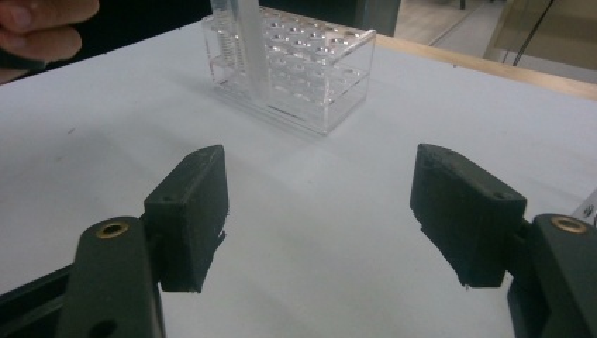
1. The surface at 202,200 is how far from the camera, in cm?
roughly 8.0 cm
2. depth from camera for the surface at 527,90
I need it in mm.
roughly 347 mm
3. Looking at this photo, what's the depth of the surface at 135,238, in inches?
roughly 2.6 in
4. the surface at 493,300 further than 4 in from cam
yes
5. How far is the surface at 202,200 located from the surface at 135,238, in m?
roughly 0.019 m
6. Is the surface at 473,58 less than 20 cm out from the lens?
no
